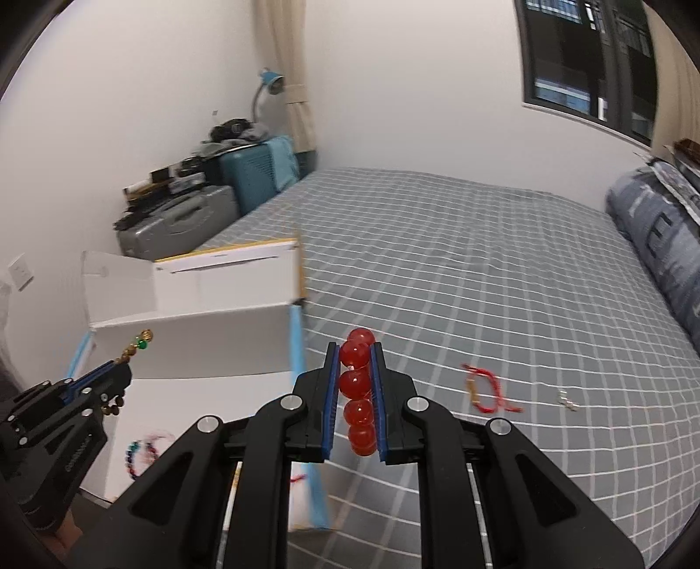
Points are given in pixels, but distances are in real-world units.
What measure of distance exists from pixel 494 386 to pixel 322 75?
1.366 m

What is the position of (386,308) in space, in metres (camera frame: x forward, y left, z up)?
(0.482, -0.051, -0.042)

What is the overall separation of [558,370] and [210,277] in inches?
25.84

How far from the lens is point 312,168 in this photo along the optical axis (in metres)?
1.301

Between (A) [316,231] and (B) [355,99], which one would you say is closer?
(A) [316,231]

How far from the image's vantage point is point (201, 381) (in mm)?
333

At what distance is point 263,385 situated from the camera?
33.6 centimetres

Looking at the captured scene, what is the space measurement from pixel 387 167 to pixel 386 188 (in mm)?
224

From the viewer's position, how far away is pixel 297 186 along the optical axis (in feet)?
3.586

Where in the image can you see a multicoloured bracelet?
(145, 451)

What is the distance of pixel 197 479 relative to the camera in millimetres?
41

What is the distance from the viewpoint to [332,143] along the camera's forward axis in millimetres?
1188

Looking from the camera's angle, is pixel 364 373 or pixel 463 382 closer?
pixel 364 373

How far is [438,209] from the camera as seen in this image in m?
0.875

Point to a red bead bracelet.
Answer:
[357, 381]

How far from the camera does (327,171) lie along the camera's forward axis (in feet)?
3.854

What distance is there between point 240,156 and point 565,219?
1254 millimetres

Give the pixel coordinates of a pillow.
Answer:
[656, 237]

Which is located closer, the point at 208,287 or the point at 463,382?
the point at 463,382

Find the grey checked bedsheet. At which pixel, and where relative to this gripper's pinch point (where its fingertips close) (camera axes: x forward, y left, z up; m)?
[460, 272], offset (0.455, -0.231, 0.066)

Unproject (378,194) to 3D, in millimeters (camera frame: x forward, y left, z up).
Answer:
(981, -77, 343)

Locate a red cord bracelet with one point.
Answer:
(486, 394)
